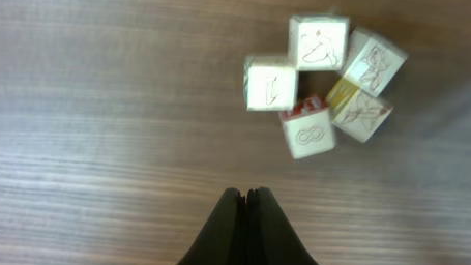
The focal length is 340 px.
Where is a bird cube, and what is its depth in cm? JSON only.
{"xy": [305, 120], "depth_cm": 21.8}
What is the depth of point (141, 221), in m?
0.27
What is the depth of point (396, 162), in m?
0.27
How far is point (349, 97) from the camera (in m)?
0.22
